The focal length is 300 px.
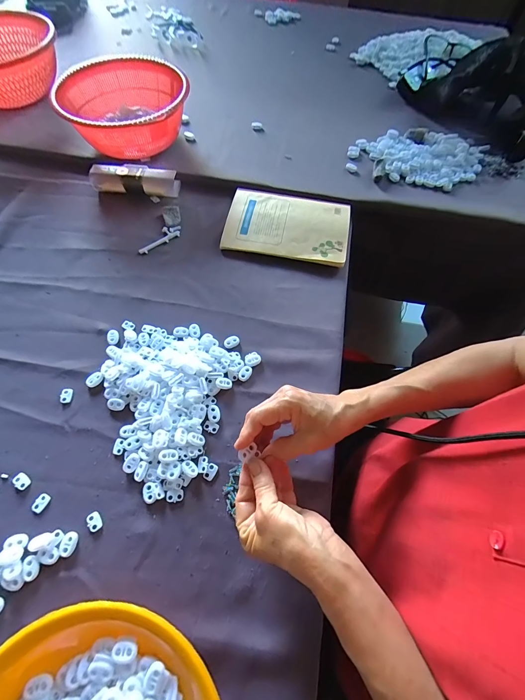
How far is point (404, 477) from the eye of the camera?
328mm

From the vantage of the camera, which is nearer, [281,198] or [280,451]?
[280,451]

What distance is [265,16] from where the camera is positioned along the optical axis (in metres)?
1.000

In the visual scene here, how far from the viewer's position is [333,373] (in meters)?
0.415

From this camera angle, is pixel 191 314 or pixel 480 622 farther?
pixel 191 314

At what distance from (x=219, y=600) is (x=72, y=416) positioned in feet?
0.900

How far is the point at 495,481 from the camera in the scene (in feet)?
0.792

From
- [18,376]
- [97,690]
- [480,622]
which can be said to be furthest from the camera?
[18,376]

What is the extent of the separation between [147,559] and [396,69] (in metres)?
1.107

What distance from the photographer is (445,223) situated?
1.843ft

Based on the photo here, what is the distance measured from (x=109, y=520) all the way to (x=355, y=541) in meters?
0.275

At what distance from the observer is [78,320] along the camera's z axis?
0.453m

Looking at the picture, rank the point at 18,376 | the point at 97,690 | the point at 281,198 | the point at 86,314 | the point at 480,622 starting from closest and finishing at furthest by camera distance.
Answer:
the point at 480,622 < the point at 97,690 < the point at 18,376 < the point at 86,314 < the point at 281,198

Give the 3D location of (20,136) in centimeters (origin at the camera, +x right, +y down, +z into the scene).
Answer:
(-50.8, -44.8, 63.9)

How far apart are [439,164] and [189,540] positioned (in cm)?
76.0

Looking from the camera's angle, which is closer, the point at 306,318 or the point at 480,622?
the point at 480,622

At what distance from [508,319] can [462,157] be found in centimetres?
37.9

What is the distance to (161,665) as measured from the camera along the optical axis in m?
0.269

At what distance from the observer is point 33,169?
608 millimetres

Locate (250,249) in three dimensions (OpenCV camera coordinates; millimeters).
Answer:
(-20, -168, 508)

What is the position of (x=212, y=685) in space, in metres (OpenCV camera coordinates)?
(-0.042, 0.283, 0.257)

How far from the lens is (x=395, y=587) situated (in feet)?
0.891

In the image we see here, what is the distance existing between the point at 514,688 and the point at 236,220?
0.583 m
